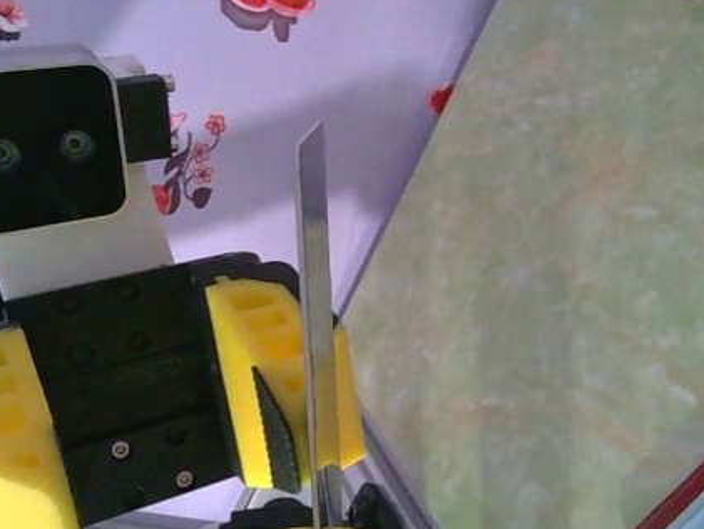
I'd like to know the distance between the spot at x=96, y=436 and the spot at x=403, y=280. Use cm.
Just about 49.4 cm.
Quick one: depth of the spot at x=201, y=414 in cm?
Estimated at 18.9 cm.
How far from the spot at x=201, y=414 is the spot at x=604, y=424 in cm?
Roughly 29.6 cm in a straight line.
